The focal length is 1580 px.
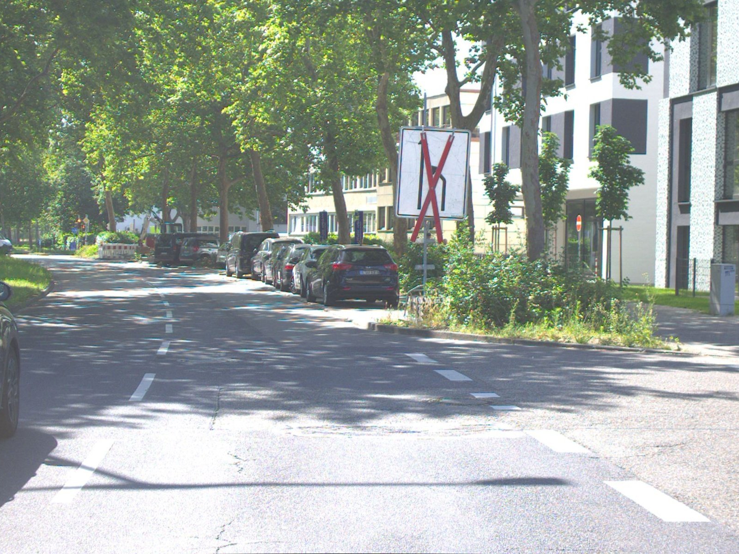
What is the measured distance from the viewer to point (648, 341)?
22789 mm

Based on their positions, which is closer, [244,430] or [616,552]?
[616,552]

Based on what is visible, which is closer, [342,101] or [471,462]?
[471,462]

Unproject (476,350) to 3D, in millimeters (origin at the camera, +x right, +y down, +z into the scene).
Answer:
(1531, 1046, 22693)

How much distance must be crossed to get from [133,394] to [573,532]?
813cm

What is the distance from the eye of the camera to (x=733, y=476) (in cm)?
1069

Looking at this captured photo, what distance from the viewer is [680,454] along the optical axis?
38.9 ft

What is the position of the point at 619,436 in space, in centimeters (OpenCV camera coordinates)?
(204, 130, 1298)

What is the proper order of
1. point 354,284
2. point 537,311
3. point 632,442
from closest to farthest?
1. point 632,442
2. point 537,311
3. point 354,284

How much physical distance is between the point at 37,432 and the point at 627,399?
19.9 ft

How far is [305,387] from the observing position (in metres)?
16.8

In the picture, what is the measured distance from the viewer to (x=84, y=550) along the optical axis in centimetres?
791

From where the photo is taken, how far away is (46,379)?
17.5 meters

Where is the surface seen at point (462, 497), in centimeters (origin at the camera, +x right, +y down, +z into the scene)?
(57, 134, 966)

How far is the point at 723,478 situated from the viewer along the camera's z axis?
1067 centimetres

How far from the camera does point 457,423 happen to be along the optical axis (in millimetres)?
13834

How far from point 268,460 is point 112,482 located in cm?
137

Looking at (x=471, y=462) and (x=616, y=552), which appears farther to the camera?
(x=471, y=462)

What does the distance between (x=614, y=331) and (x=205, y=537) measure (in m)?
16.1

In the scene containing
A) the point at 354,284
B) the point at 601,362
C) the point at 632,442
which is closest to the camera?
the point at 632,442

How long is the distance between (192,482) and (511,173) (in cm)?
5514

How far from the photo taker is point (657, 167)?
59.8m

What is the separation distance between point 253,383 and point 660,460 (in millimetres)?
6605
